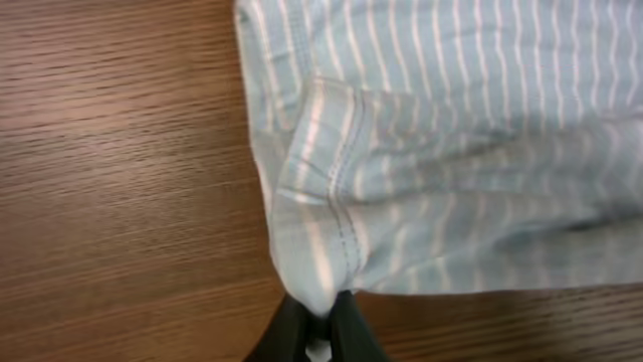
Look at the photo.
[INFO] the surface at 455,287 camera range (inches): 6.5
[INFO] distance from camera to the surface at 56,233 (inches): 5.8
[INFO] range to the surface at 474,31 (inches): 5.9
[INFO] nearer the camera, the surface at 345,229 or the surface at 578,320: surface at 345,229
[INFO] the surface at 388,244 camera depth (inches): 6.0
